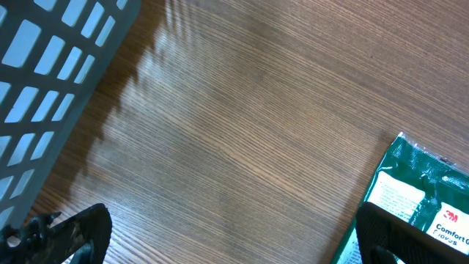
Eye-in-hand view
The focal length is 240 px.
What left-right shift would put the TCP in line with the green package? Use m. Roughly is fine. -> Right by 0.20 m.
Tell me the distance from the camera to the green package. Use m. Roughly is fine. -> Approximately 0.25 m.
